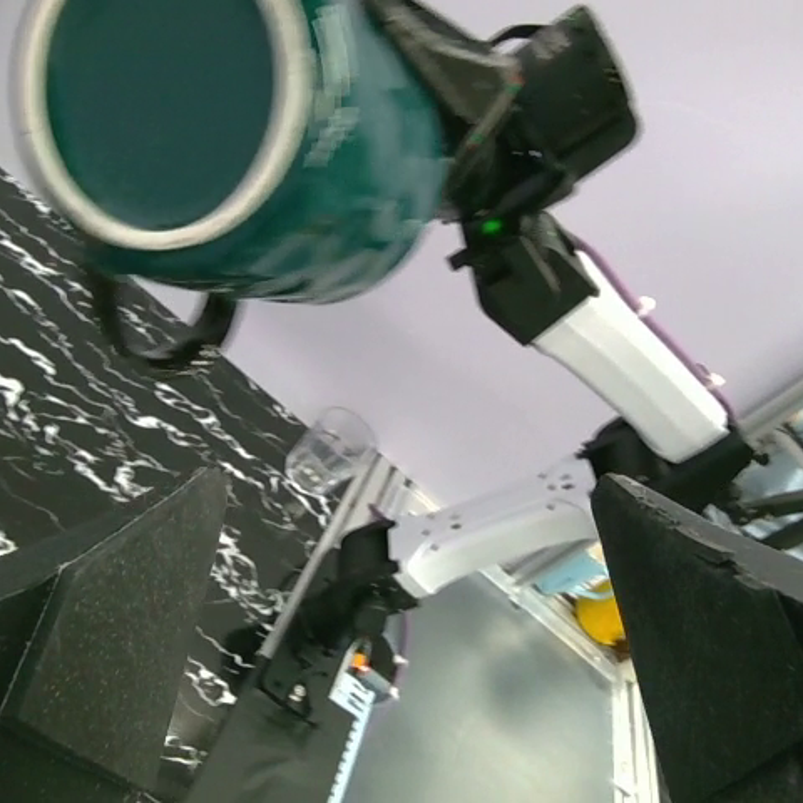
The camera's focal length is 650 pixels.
fingertips to the teal cup seen at (x=235, y=149) along approach axis: 0.046 m
the teal cup seen at (x=235, y=149) side-to-side offset: 0.036 m left
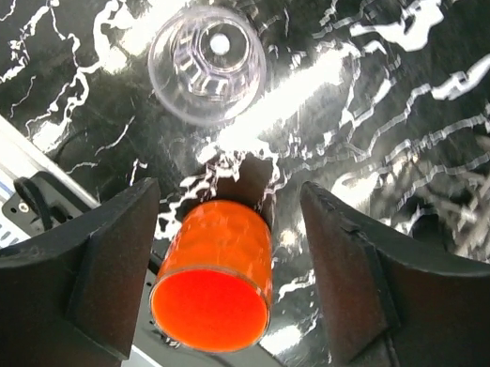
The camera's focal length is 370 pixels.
the orange cup seen at (x=211, y=291) side-to-side offset: 0.014 m left
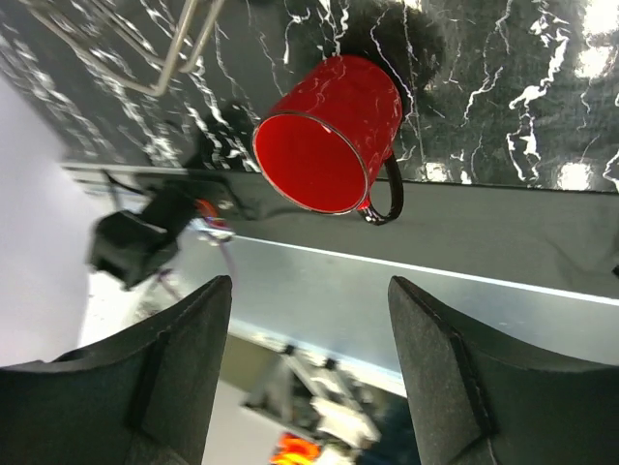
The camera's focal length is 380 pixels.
the red cup seen at (x=323, y=142) side-to-side offset: 0.011 m right
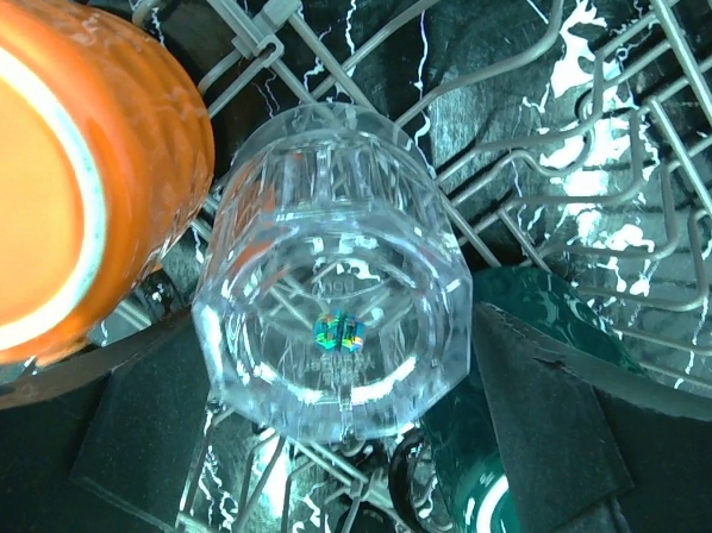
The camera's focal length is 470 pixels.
the orange cup seen at (x=93, y=139) side-to-side offset: 0.050 m left
